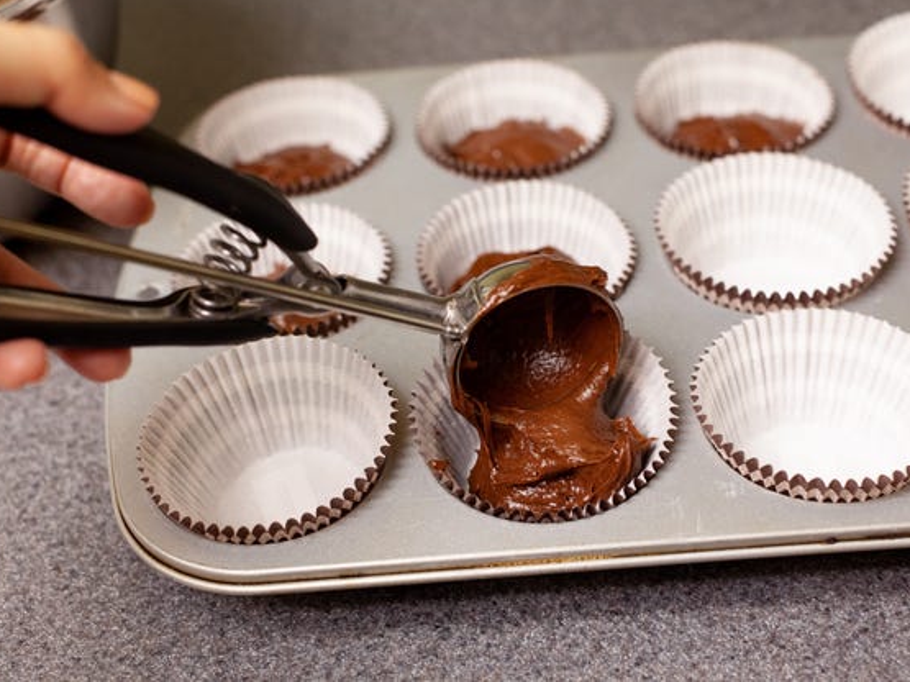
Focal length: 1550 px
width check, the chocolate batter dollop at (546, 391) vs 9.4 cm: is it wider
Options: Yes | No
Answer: No
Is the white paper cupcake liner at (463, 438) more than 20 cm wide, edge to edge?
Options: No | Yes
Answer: No
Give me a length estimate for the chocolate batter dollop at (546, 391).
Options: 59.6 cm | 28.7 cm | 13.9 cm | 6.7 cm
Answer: 6.7 cm
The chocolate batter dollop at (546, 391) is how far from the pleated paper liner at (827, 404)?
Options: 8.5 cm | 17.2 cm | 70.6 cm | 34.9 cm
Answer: 8.5 cm
